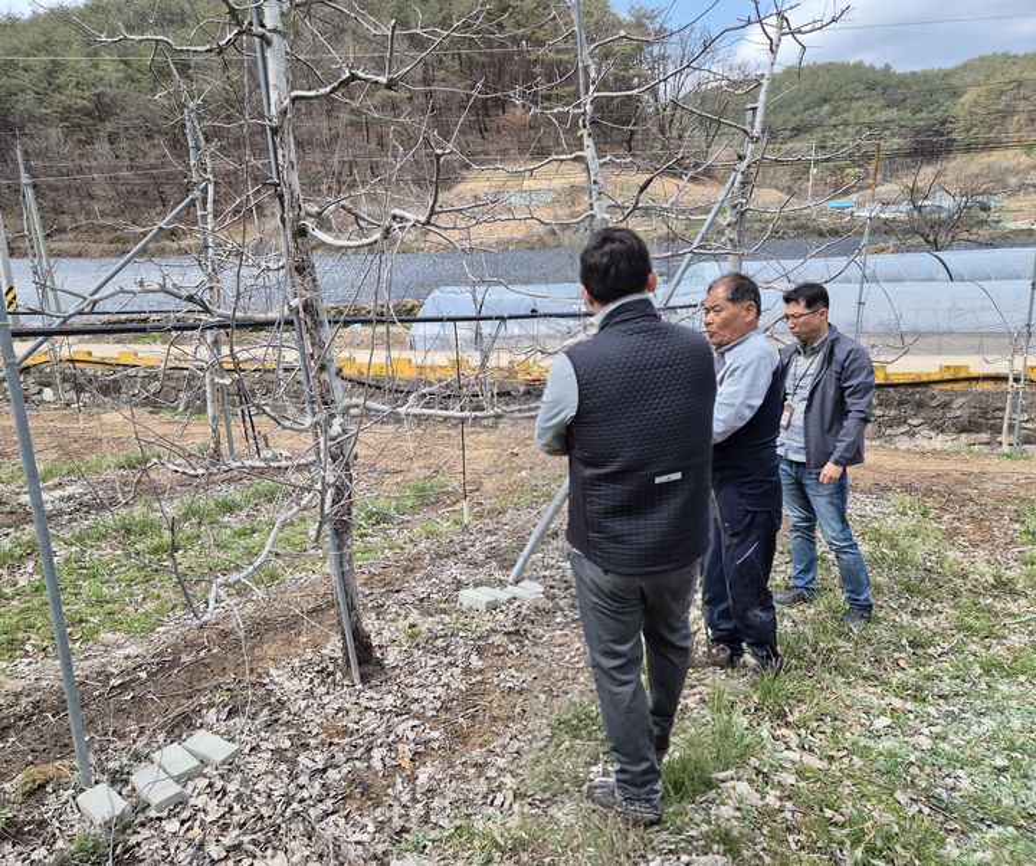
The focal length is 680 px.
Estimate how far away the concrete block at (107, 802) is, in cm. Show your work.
Edges: (83, 816), (121, 796)
Actual span ≈ 16.4 cm
Span in the image = √((121 - 83)² + (816 - 796)²) = 43 px
Depth = focal length × actual span / span in the image = 680 × 16.4 / 43 = 259.3 cm
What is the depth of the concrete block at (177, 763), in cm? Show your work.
Edges: (163, 747), (196, 776)
Actual span ≈ 18.3 cm
Span in the image = √((196 - 163)² + (776 - 747)²) = 44 px
Depth = focal length × actual span / span in the image = 680 × 18.3 / 44 = 282.8 cm
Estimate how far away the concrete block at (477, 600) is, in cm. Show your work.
Edges: (459, 603), (499, 598)
Actual span ≈ 25.1 cm
Span in the image = √((499 - 459)² + (603 - 598)²) = 40 px
Depth = focal length × actual span / span in the image = 680 × 25.1 / 40 = 426.7 cm
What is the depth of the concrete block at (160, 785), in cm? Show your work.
Edges: (138, 768), (175, 803)
Actual span ≈ 20.5 cm
Span in the image = √((175 - 138)² + (803 - 768)²) = 51 px
Depth = focal length × actual span / span in the image = 680 × 20.5 / 51 = 273.3 cm
